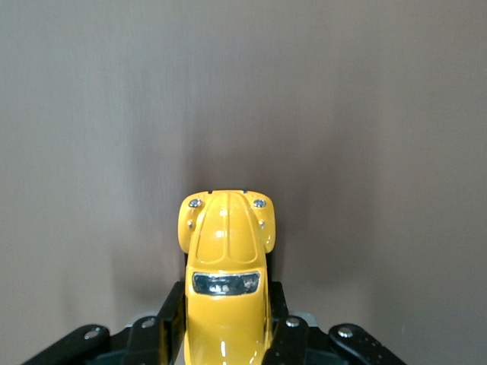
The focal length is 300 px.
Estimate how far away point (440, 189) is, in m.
0.163
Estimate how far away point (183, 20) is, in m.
0.139
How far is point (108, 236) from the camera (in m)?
0.147
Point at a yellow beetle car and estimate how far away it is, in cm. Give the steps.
Position in the image: (225, 226)
Edges: (186, 277), (267, 277)
Span in the image = 267 - 186 = 81 px
Actual span: about 3.6 cm
Depth = focal length * actual span / span in the image = 300 * 3.6 / 81 = 13.3 cm
